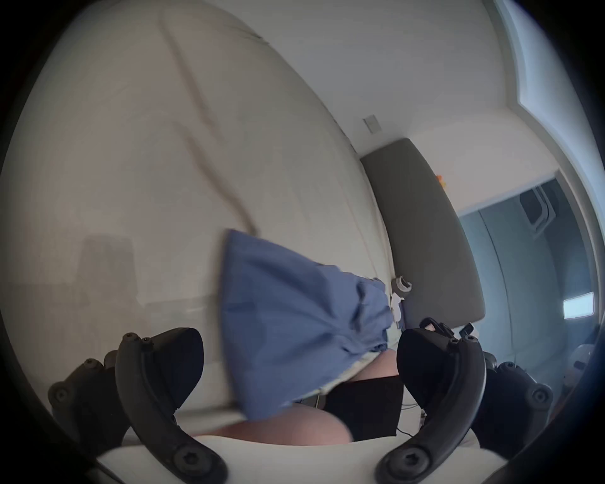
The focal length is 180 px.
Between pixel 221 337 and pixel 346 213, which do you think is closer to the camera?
pixel 221 337

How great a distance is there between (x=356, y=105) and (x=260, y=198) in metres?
1.357

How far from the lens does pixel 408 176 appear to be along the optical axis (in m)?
1.114

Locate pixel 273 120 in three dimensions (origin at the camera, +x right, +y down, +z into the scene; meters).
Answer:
(-0.062, -0.262, 0.323)

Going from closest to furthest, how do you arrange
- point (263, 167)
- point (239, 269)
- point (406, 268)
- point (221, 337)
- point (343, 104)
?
point (221, 337)
point (239, 269)
point (263, 167)
point (406, 268)
point (343, 104)

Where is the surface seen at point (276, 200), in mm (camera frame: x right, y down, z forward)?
(-38, -60, 248)

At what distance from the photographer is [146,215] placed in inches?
4.05

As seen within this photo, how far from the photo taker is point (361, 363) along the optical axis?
310 millimetres

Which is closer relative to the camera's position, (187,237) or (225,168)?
(187,237)

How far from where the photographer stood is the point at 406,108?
1005 millimetres

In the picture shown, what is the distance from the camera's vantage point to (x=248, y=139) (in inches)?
9.25

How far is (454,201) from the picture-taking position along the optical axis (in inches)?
35.60

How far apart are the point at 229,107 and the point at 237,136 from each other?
66mm

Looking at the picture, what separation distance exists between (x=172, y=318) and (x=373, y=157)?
167.1 centimetres

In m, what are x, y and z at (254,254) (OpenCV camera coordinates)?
(-0.047, 0.011, 0.170)

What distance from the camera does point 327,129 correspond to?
740mm

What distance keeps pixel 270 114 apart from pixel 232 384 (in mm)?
447

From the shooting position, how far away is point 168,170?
124 millimetres

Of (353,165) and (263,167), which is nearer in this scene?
(263,167)

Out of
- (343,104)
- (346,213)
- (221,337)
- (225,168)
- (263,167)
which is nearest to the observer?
(221,337)

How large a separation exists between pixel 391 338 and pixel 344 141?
1.179 meters

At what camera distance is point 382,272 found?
2.219 feet

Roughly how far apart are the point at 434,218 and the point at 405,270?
377 mm
